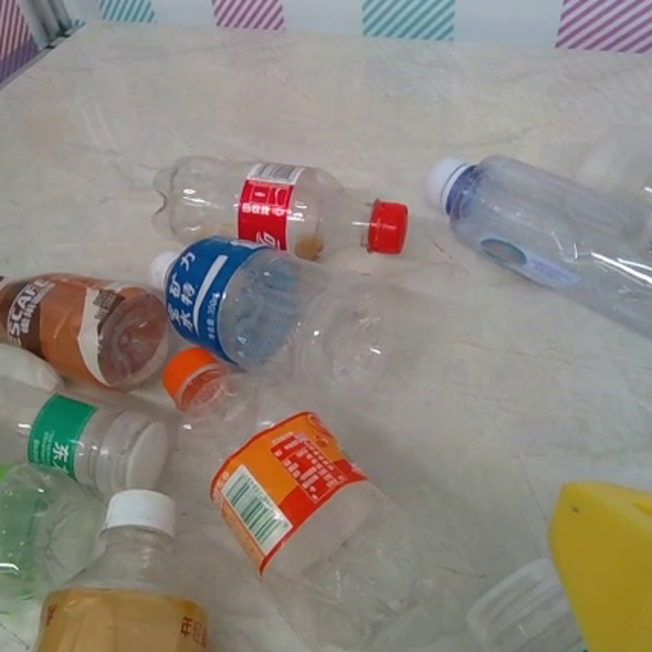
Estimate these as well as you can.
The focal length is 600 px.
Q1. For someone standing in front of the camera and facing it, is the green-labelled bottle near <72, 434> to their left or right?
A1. Right

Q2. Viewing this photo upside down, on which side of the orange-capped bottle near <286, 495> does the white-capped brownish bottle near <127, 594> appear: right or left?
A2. Right

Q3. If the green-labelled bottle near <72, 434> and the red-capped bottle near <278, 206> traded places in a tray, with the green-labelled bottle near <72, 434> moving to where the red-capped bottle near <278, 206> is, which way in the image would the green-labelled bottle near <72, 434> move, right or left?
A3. Right

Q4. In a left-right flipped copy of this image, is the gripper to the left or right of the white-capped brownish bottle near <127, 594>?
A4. Left

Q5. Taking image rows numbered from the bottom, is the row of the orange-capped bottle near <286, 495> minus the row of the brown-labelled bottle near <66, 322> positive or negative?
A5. Negative

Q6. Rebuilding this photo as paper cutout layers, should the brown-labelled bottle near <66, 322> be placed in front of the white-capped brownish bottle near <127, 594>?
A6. No

